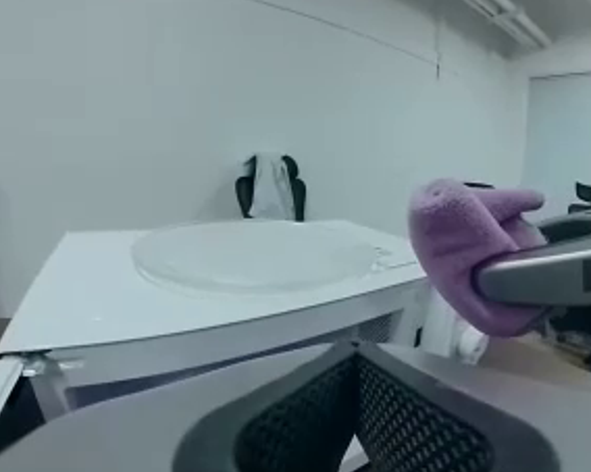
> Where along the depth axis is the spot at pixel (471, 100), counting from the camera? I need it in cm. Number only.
266.0
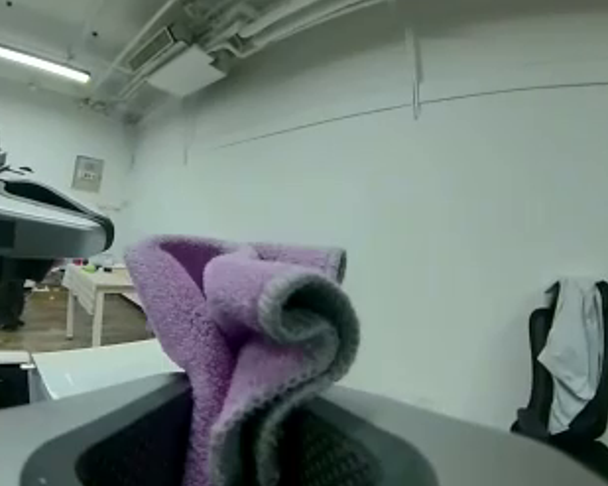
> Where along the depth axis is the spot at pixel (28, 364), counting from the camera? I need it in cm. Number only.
23.8
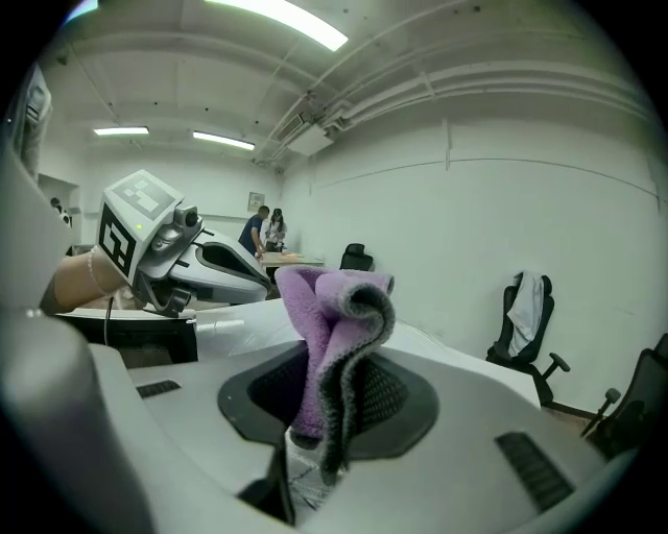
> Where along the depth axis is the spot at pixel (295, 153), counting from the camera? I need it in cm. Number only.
350.4
